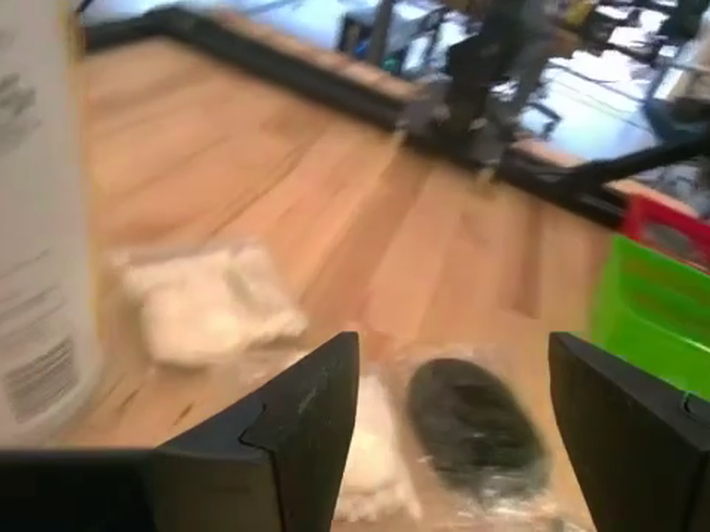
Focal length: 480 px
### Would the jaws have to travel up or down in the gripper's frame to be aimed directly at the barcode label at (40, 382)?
In the gripper's own frame, pointing straight at the barcode label at (40, 382) requires the gripper to move down.

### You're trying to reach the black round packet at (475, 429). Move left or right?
Going by the photo, right.

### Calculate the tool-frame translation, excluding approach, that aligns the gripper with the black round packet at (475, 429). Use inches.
It's 0.9 in right and 5.0 in down in the gripper's frame.

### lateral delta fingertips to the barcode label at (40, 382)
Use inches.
Roughly 6.2 in left.

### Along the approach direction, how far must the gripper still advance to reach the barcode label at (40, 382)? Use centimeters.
6.2 cm forward.

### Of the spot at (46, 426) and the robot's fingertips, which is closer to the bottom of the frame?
The spot at (46, 426) is closer to the bottom edge than the robot's fingertips.

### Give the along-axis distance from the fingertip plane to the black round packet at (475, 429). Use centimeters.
Approximately 13.6 cm.

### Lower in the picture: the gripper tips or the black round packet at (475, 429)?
In the picture, the black round packet at (475, 429) appears lower than the gripper tips.

